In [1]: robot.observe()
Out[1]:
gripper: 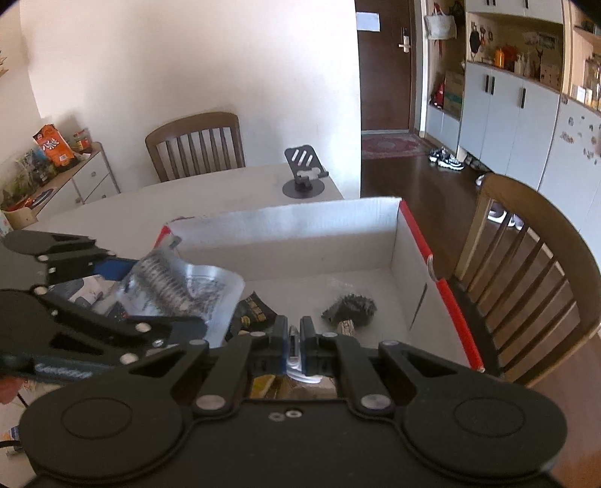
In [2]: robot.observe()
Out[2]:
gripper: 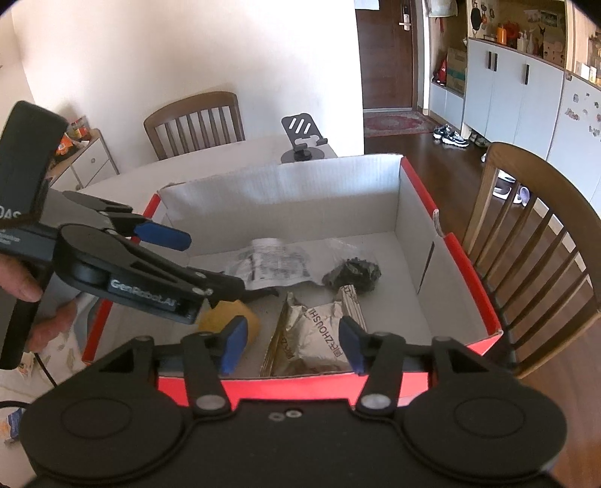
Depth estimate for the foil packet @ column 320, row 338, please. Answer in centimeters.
21.5 cm.
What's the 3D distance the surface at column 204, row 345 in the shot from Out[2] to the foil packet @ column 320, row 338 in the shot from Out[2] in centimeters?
13.8 cm.
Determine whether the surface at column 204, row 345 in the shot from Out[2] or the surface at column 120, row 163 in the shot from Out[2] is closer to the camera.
The surface at column 204, row 345 in the shot from Out[2].
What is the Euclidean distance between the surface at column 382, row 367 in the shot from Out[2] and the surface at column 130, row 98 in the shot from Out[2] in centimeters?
143.4 cm.
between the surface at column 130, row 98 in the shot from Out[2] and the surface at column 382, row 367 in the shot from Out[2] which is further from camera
The surface at column 130, row 98 in the shot from Out[2].
